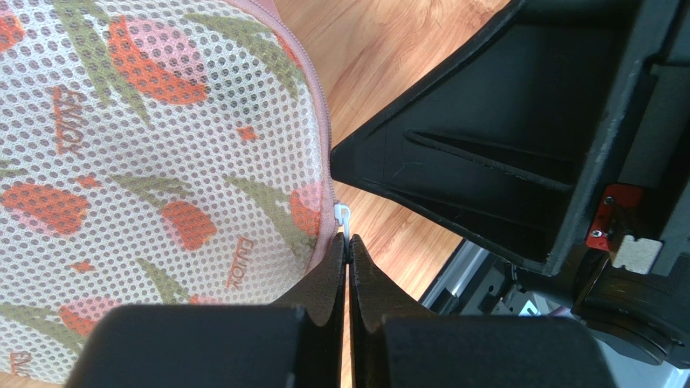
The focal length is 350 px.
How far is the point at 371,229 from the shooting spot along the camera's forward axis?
0.249 metres

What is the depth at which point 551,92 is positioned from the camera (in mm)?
87

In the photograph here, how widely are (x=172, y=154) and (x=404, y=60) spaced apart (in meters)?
0.171

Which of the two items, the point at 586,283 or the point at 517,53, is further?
the point at 586,283

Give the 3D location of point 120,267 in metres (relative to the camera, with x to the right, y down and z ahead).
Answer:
(-0.087, 0.026, 0.132)

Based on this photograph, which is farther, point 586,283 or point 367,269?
point 586,283

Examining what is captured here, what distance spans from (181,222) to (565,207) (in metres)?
0.128

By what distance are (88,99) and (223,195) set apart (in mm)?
54

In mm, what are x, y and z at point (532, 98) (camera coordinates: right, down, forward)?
(47, -26, 90)

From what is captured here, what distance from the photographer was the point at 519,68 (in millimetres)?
88

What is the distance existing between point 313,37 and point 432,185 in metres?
0.140

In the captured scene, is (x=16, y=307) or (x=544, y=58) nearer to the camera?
(x=544, y=58)

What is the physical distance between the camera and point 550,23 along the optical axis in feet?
0.265

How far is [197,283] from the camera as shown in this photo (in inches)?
5.45

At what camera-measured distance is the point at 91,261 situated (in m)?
0.129

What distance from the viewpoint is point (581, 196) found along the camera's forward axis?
8.4 cm

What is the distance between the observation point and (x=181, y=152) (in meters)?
0.127
